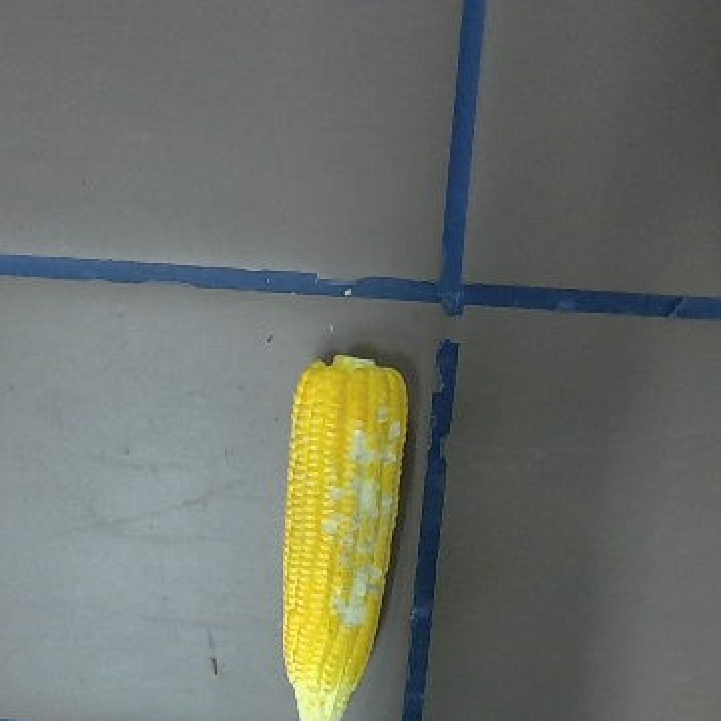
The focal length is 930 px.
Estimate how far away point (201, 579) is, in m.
0.473
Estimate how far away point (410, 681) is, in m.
0.478
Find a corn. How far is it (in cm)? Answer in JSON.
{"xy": [350, 402], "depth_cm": 40.5}
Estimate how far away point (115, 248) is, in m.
0.441
